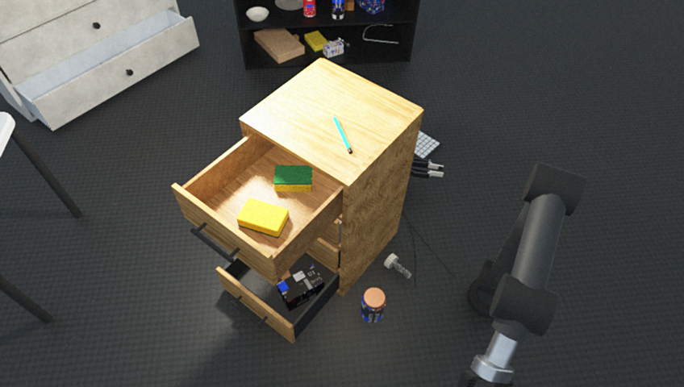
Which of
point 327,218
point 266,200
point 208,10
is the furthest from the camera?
point 208,10

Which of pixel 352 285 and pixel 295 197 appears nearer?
pixel 295 197

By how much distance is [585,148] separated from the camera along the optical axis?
1.832 meters

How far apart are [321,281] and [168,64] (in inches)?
53.72

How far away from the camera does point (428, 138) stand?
5.986ft

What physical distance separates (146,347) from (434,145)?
48.43 inches

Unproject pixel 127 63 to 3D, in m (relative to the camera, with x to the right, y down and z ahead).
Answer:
(-0.902, -0.548, 1.910)

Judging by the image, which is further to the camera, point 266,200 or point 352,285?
point 352,285

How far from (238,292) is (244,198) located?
0.354 m

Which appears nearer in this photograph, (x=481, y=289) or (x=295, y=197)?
(x=295, y=197)

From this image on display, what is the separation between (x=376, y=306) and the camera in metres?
1.283

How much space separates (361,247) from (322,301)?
202mm

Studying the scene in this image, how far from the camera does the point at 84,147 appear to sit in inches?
69.82

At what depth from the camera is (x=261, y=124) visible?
3.543 ft

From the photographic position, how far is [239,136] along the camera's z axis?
1.830 m

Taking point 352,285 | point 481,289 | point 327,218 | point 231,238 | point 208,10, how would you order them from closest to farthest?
point 231,238
point 327,218
point 481,289
point 352,285
point 208,10

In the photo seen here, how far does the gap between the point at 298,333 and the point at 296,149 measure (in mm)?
574

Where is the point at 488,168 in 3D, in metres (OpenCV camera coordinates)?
(0.567, -0.098, 1.757)

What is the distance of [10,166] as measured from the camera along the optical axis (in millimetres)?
1708

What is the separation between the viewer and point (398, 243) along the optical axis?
154.2cm

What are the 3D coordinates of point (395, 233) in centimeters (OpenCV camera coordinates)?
(18.5, 13.8, 156.3)

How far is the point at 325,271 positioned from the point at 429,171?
0.502m

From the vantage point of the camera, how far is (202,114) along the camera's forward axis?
190.4cm
